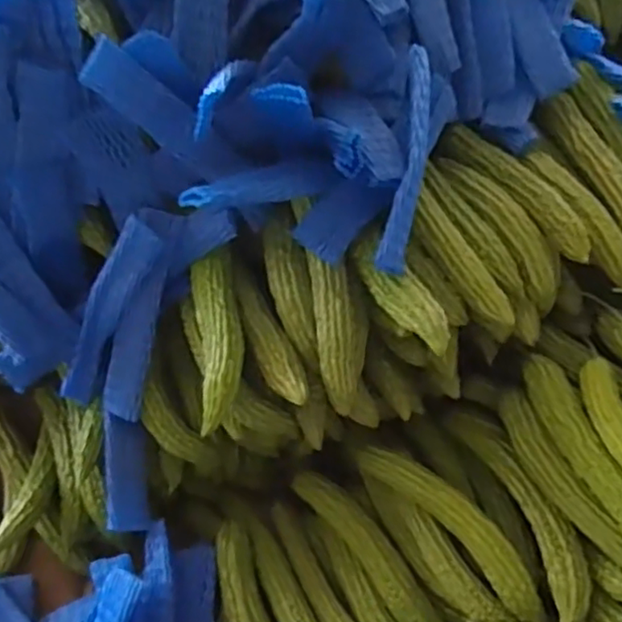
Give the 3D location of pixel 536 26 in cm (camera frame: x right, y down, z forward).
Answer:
(25.5, -31.9, 80.6)

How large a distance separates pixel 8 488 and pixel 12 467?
28mm

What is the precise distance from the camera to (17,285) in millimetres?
732

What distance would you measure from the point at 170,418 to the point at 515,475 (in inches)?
15.46

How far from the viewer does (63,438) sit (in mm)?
792

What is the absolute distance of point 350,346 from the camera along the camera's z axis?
0.66m

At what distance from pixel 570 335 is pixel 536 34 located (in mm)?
349

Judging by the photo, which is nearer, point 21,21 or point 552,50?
point 21,21

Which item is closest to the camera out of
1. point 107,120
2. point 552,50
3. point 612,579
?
point 612,579

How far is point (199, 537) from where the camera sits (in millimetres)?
807

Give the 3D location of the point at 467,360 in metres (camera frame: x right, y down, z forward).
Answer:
(0.191, 0.066, 0.807)

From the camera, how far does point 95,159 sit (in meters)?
0.71

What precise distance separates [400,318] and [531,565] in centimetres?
32.3

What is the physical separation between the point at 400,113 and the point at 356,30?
0.09 metres

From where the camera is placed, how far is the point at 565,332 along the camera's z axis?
0.76 meters

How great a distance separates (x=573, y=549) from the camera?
0.66 m

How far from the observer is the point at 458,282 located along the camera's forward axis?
69.0 centimetres

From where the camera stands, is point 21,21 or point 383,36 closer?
point 21,21

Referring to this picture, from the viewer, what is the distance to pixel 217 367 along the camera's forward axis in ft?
2.13

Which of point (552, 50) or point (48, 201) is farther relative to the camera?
point (552, 50)

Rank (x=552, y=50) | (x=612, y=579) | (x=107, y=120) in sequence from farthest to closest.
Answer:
(x=552, y=50) > (x=107, y=120) > (x=612, y=579)

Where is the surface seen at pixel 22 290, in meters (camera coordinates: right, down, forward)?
(-0.336, -0.022, 0.734)

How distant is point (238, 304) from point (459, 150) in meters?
0.33
